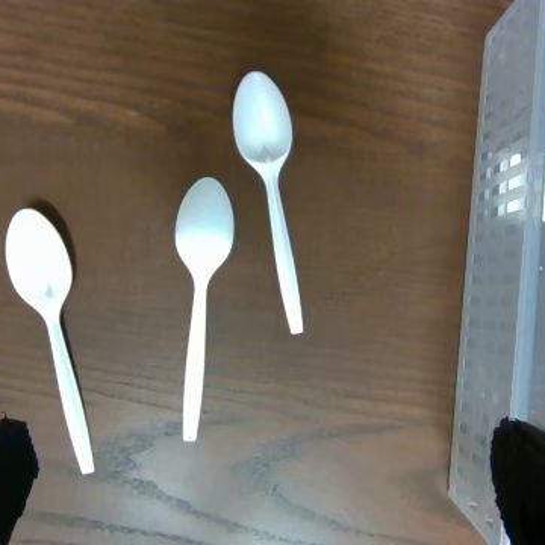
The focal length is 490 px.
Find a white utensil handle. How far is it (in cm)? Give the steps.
Position in the image: (73, 403)
Edge pixels: (55, 320), (87, 473)
Apparent size = √((87 − 55)² + (473 − 320)²) = 156 px
Real size ≈ 9.9 cm
Distance = focal length × real size ÷ apparent size = 490 × 9.9 ÷ 156 = 31.1 cm
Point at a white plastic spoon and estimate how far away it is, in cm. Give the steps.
Position in the image: (38, 262)
Edge pixels: (24, 208), (90, 471)
Apparent size = √((90 − 24)² + (471 − 208)²) = 271 px
Real size ≈ 17.0 cm
Distance = focal length × real size ÷ apparent size = 490 × 17.0 ÷ 271 = 30.7 cm
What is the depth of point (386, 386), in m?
0.324
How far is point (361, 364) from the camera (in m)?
0.324
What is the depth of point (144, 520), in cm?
31.1
